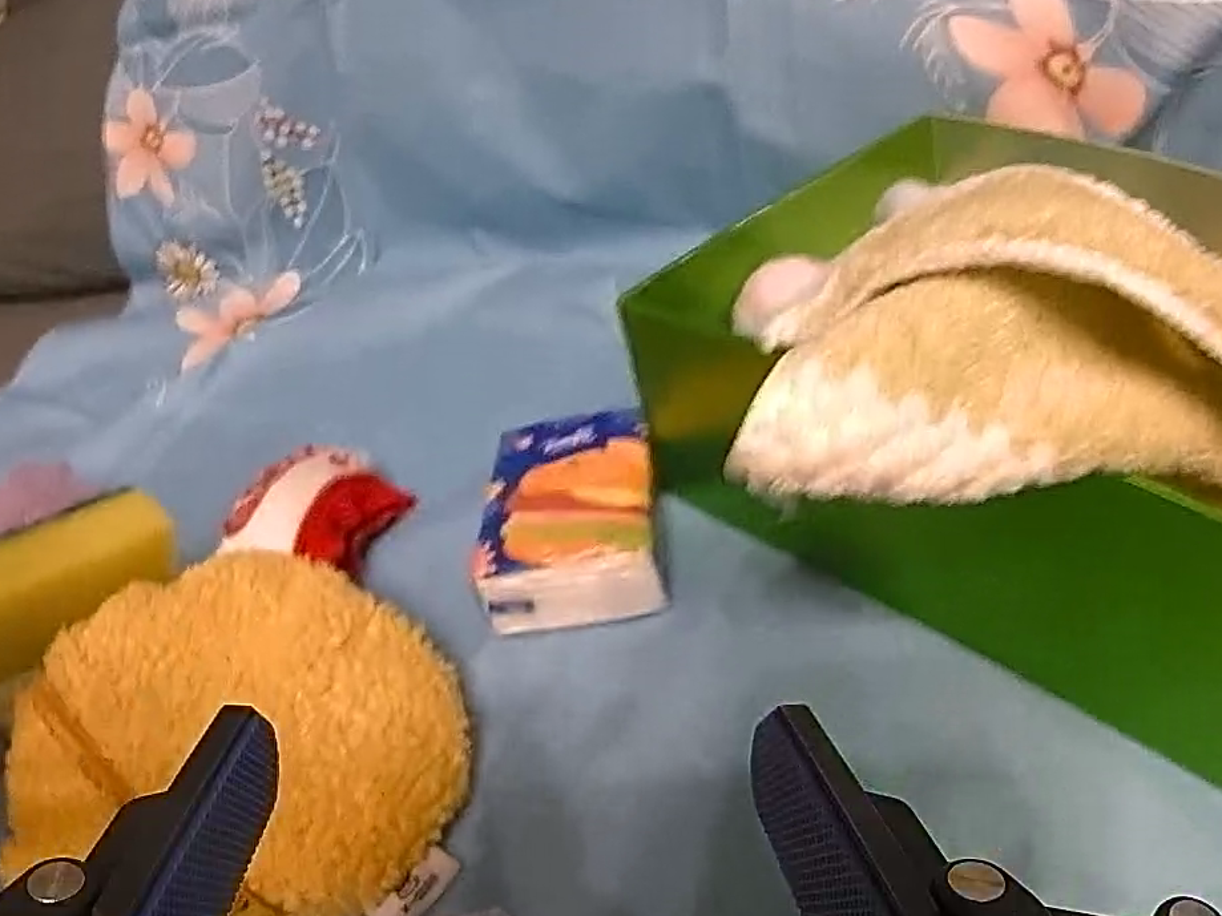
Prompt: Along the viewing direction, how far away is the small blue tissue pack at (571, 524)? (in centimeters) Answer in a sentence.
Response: The small blue tissue pack at (571, 524) appears at a camera distance of 22.3 cm.

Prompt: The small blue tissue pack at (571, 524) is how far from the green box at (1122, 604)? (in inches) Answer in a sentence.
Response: The vector from the green box at (1122, 604) to the small blue tissue pack at (571, 524) has a length of 5.6 in.

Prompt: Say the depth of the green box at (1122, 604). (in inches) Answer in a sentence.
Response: Along the camera's viewing axis, the green box at (1122, 604) is 5.2 in out.

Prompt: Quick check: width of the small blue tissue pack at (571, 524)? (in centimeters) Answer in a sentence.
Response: For the small blue tissue pack at (571, 524), the width is 4.9 cm.

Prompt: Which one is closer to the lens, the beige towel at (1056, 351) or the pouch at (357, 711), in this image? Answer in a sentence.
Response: Out of the beige towel at (1056, 351) and the pouch at (357, 711), closest to the camera is the beige towel.

